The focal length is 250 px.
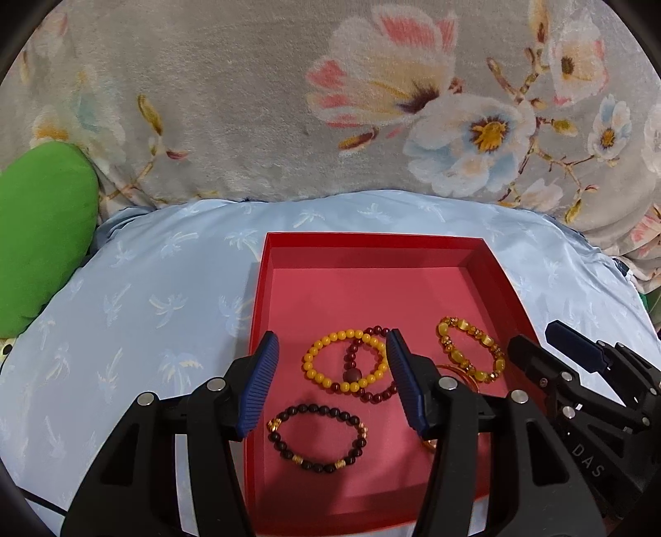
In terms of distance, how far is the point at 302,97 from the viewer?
251 millimetres

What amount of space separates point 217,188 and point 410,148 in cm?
29.0

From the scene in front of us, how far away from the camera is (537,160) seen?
300 millimetres

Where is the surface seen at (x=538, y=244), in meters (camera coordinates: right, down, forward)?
(0.325, -0.037, 0.299)

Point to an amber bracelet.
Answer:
(498,363)

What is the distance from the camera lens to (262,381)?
91 millimetres

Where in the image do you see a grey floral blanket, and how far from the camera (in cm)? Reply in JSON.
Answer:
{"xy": [247, 103], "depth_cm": 24.9}

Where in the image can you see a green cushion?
(41, 231)

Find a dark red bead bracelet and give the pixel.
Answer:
[376,396]

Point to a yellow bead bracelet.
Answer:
(307, 364)

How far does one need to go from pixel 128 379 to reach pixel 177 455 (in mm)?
84

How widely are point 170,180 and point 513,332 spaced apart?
19.39 inches

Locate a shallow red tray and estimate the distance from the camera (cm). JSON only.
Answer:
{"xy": [372, 241], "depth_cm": 24.7}

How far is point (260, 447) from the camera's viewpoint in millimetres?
138

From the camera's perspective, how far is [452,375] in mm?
195

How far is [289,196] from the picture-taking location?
0.382m

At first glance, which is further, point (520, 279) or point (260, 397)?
point (520, 279)

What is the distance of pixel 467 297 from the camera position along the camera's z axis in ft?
0.837

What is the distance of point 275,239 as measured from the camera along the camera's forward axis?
0.237 meters

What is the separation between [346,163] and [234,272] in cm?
21.3

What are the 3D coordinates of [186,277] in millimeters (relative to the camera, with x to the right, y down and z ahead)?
(-152, 10, 239)

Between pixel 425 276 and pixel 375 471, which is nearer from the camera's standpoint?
pixel 375 471

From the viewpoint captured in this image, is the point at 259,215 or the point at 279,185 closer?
the point at 259,215
